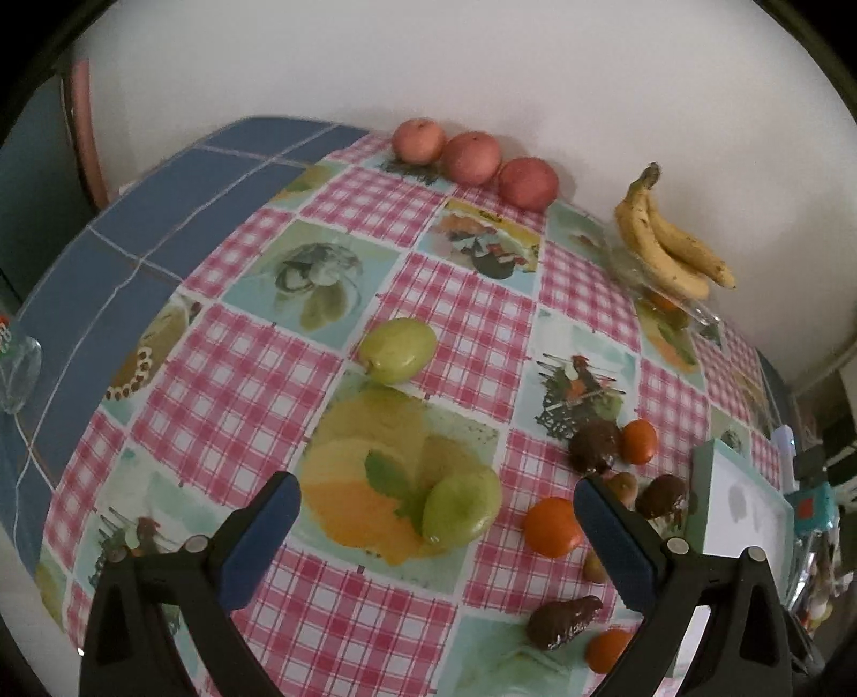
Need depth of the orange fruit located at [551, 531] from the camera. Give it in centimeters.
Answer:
About 17 cm from the camera.
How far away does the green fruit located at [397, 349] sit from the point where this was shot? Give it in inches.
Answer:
Around 8 in.
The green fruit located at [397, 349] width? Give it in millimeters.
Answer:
Close to 49 mm.
